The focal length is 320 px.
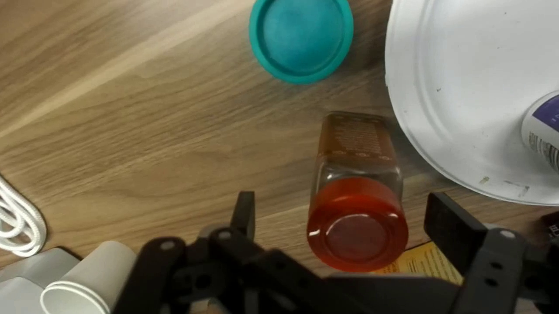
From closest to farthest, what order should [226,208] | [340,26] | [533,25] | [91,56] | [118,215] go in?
1. [340,26]
2. [533,25]
3. [91,56]
4. [226,208]
5. [118,215]

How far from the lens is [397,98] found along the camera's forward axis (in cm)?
20.1

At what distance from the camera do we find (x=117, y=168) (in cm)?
28.2

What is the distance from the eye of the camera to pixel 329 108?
22.5 cm

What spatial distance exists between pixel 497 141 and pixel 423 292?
0.160 metres

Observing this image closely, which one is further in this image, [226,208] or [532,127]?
[226,208]

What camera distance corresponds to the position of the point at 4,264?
1.240 feet

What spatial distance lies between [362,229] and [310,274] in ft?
0.177

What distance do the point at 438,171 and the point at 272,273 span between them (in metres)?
0.168

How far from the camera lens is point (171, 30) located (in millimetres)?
220

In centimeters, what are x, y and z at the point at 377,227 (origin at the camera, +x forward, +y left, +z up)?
(13.4, -4.0, -2.9)

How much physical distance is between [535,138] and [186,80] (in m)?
0.229

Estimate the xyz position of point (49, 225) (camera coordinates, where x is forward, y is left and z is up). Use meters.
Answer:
(0.332, 0.240, -0.069)

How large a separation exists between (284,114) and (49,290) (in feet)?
0.819

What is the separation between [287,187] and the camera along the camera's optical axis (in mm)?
261

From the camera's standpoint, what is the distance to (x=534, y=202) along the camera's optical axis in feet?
0.690

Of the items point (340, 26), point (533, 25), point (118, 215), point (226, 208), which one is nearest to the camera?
point (340, 26)

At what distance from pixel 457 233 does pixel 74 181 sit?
1.025 ft

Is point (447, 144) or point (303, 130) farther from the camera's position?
point (303, 130)

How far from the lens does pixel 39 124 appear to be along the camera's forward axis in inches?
10.84

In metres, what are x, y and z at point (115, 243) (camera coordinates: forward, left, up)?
(0.324, 0.167, -0.086)

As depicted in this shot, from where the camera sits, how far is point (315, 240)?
14.3 centimetres

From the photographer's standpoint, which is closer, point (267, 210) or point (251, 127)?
point (251, 127)
